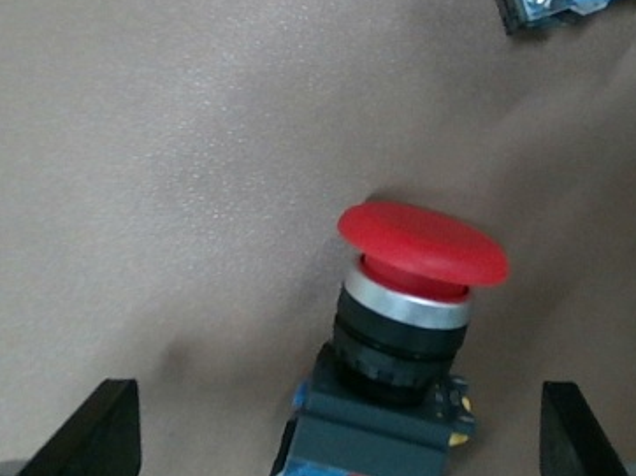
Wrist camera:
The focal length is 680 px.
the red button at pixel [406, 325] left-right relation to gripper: right
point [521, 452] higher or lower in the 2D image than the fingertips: lower
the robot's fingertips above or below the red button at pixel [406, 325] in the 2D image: below
